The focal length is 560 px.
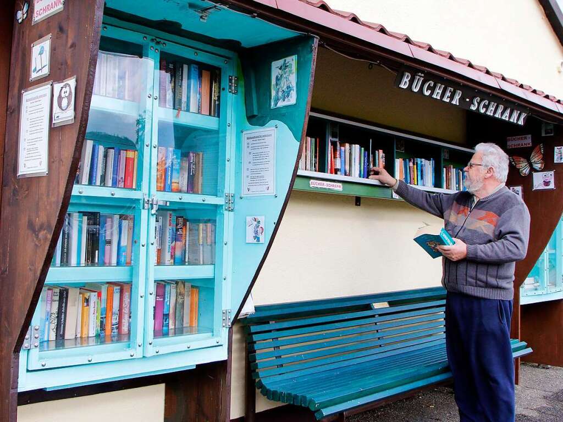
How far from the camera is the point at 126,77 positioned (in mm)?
2967

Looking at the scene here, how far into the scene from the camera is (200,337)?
10.6 feet

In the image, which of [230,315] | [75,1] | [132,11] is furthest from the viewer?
[230,315]

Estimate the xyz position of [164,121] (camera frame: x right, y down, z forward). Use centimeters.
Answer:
(-65, -50, 312)

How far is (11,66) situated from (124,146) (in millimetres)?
653

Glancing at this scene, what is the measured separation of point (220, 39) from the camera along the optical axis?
3174 millimetres

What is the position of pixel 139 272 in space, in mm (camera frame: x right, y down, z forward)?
(-750, 326, 2961)

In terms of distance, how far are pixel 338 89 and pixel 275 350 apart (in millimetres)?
2216

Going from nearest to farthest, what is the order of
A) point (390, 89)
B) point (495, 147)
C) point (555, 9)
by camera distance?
1. point (495, 147)
2. point (390, 89)
3. point (555, 9)

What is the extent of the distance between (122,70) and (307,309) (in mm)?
2203

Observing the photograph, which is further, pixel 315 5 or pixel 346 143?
pixel 346 143

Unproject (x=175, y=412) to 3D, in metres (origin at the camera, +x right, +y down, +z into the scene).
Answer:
(-0.68, 1.28, 3.57)

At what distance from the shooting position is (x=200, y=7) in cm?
272

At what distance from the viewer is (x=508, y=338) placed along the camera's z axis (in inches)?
149

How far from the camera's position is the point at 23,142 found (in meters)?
2.55

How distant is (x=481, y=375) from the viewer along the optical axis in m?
3.81

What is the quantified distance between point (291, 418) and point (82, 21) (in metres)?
3.13

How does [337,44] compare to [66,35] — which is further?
[337,44]

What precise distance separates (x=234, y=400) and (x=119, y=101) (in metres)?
2.24

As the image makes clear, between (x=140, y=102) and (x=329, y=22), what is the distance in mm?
1103

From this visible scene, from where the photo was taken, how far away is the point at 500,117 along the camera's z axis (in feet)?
15.3

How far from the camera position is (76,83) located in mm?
2246

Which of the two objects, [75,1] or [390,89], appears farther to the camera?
[390,89]
